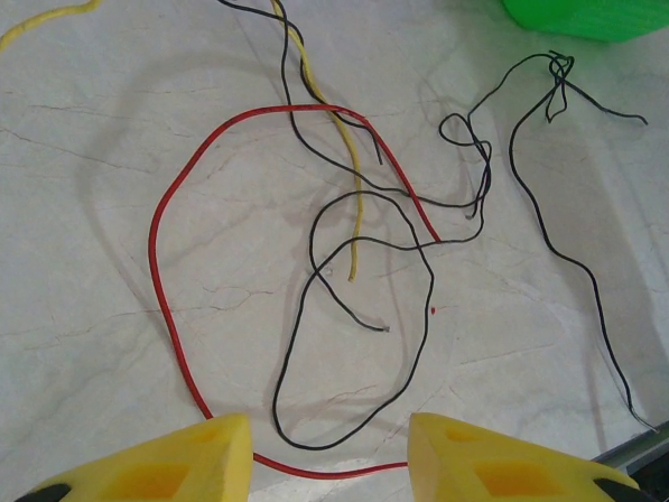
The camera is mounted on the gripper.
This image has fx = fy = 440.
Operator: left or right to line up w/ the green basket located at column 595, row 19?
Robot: right
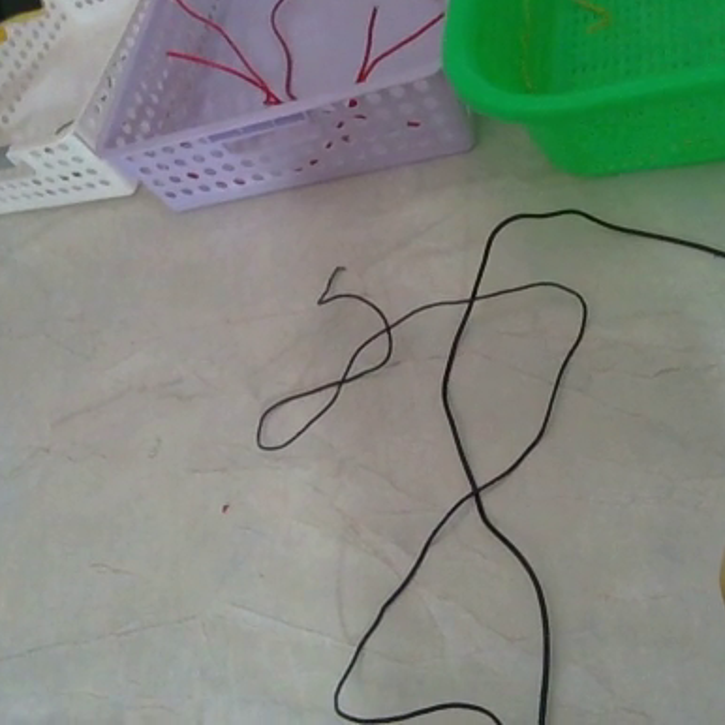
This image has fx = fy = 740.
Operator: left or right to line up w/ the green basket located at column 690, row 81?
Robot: right
